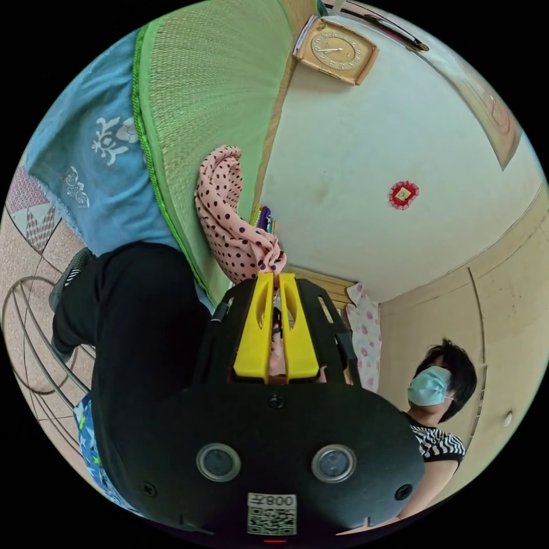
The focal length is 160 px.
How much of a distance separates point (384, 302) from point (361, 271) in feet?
4.738

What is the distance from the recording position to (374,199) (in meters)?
1.163

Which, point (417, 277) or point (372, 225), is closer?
point (372, 225)

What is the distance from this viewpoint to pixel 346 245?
179.6 centimetres

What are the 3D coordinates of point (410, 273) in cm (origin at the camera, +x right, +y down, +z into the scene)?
(204.4, -11.2, 198.0)

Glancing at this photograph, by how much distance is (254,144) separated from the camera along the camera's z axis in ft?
1.798

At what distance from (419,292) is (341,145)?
9.112 ft

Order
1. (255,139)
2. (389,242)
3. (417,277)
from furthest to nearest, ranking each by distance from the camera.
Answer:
(417,277)
(389,242)
(255,139)

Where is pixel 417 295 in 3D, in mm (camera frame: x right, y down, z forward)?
(2538, 282, 2248)

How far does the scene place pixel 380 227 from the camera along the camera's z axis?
143.6 cm

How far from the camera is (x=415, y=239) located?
142.1cm

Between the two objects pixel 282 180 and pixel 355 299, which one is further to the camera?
pixel 355 299

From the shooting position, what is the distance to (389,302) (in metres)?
2.865

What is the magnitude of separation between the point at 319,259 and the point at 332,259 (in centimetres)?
17.3

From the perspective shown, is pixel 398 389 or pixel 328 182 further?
pixel 398 389

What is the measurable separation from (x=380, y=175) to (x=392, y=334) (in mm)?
2902

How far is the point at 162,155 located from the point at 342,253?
2.065 metres

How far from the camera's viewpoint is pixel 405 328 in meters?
2.340

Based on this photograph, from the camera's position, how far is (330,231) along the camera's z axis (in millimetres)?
1658

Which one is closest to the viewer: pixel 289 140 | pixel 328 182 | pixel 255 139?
pixel 255 139

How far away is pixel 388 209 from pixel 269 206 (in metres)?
1.150

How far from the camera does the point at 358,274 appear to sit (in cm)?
231.0

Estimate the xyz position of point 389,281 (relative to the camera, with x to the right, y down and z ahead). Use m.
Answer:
(1.839, 0.011, 2.285)
